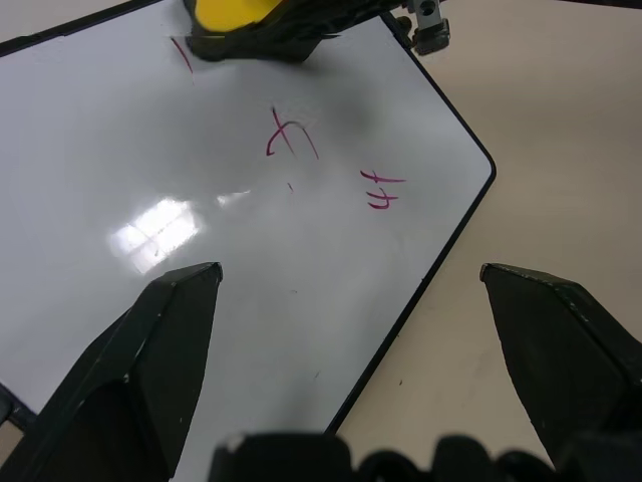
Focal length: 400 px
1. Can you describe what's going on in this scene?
A white, glossy board with a dark border lies on a beige surface, with a few reddish marks drawn on it and a bright light reflecting off it. Dark gripper fingers reach in from the left and right, and a black and yellow object is partly visible at the top.
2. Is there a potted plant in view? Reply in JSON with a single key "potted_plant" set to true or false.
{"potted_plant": false}
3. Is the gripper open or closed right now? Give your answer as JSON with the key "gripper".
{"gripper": "open"}
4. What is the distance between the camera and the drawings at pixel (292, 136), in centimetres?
17 cm
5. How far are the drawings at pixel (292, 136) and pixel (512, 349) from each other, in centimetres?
12 cm
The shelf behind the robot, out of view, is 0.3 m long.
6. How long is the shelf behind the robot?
0.3 m
